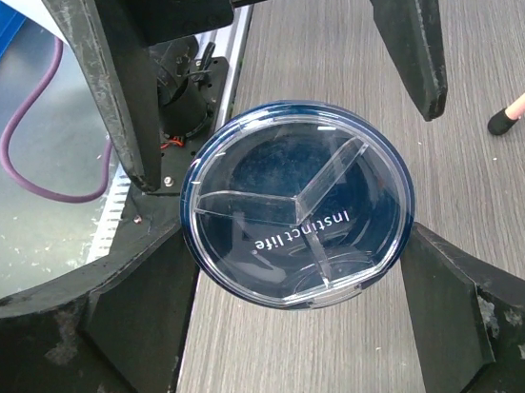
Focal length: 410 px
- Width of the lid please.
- roughly 7.2cm
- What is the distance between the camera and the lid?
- roughly 12.9cm
